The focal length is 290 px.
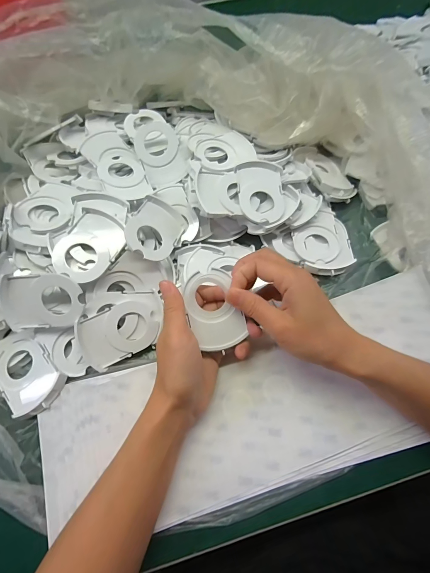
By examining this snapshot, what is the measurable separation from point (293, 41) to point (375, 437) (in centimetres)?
42.8

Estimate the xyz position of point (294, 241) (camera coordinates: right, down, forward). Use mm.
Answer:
(96, -55, 352)

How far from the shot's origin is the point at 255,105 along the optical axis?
1.179 feet

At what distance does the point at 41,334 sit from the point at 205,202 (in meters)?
0.225

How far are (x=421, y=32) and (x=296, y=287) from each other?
53.3 cm

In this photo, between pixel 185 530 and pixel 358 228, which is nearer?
pixel 185 530

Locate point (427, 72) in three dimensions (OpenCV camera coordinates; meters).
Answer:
(0.293, -0.294, 0.398)

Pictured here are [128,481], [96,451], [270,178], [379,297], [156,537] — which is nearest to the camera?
[128,481]

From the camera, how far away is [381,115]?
0.326 metres

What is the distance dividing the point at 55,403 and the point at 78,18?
459 mm

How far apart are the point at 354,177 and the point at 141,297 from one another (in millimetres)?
320

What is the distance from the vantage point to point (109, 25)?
35.9 centimetres

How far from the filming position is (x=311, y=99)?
0.391 meters

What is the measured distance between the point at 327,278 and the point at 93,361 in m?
0.275

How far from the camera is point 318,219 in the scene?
363 mm

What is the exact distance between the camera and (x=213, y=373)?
11.44 inches

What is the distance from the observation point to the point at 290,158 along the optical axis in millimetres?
393

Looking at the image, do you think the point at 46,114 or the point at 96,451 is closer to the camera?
the point at 96,451

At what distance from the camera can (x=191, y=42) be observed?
347 millimetres

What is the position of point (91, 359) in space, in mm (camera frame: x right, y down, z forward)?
(-127, 75, 306)

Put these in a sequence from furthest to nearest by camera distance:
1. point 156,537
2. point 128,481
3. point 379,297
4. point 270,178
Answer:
point 270,178, point 379,297, point 156,537, point 128,481

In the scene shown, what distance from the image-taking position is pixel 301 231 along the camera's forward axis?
1.167 feet

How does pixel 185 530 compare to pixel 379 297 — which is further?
pixel 379 297
